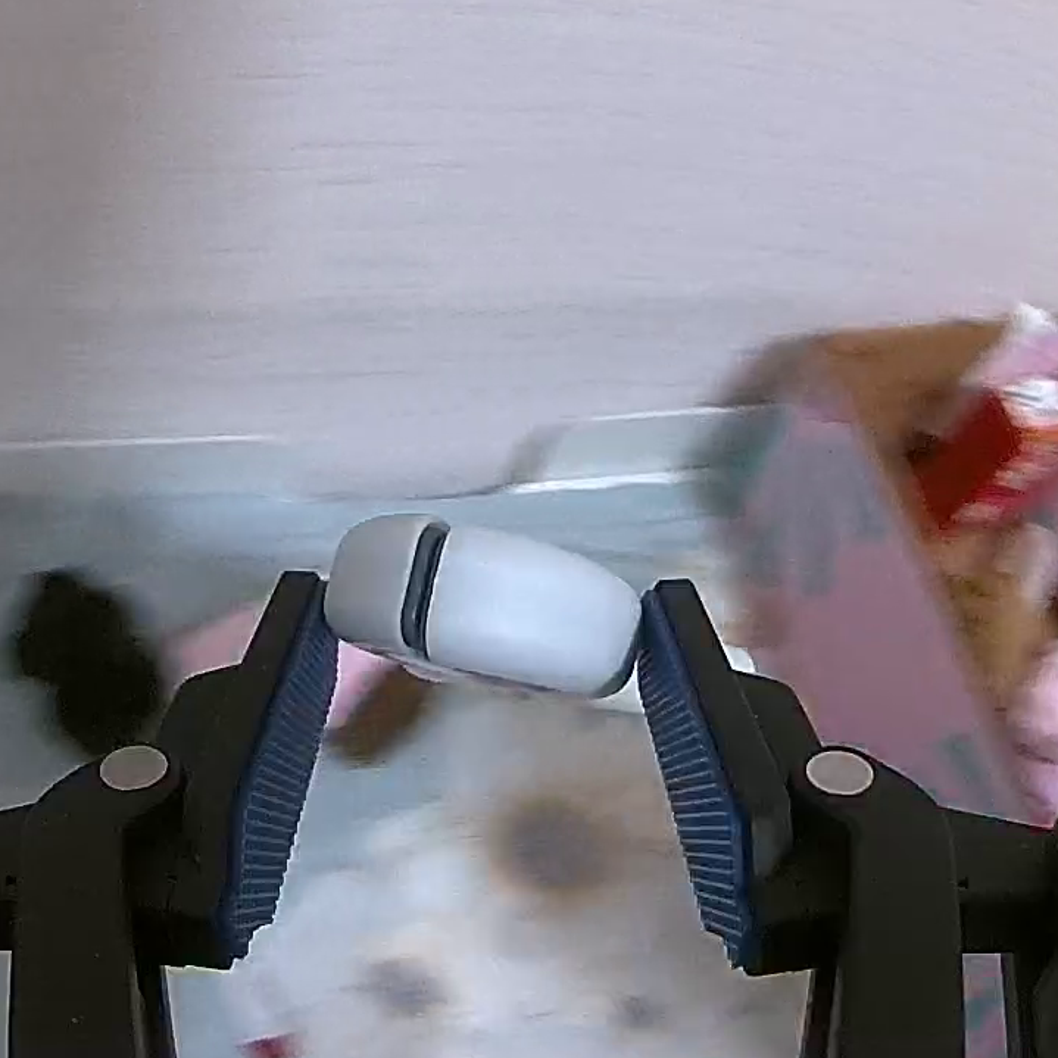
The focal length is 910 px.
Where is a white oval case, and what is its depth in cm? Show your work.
Pixel: (483, 605)
Opposite edges: (328, 577), (639, 638)
Size in pixels = √((639 - 328)² + (638 - 577)²) = 317 px
True size ≈ 3.8 cm
Depth = focal length × true size / size in pixels = 910 × 3.8 / 317 = 10.9 cm
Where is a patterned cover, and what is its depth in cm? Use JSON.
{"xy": [431, 943], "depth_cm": 25.8}
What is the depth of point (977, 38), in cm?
26.6
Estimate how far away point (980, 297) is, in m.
0.377
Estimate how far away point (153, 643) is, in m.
0.309
